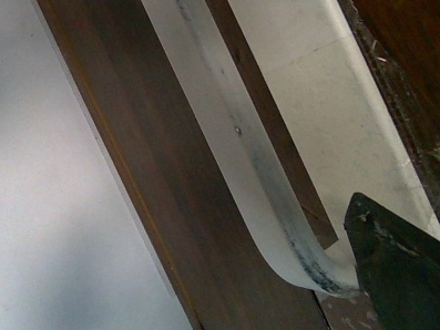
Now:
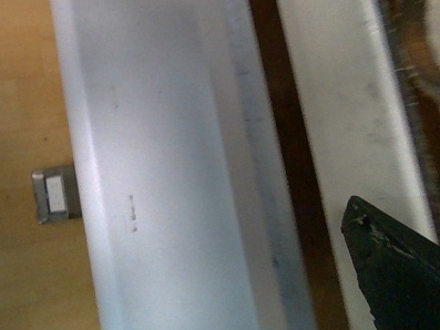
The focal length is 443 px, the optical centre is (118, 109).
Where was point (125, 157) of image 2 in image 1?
out of view
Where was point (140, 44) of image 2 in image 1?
out of view
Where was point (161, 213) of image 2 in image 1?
out of view
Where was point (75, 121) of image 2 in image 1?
out of view
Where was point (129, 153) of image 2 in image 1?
out of view
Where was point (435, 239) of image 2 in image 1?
on the gripper
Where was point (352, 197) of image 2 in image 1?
on the gripper
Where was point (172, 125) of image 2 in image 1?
out of view
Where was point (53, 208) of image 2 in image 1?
out of view
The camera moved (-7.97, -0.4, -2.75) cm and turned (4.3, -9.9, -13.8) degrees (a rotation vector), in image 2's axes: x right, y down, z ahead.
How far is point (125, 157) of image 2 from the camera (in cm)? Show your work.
Same point in image 1: out of view, so can't triangulate
Estimated depth ≈ 25.8 cm
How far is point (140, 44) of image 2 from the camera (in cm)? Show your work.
Same point in image 1: out of view, so can't triangulate
Estimated depth ≈ 27.4 cm
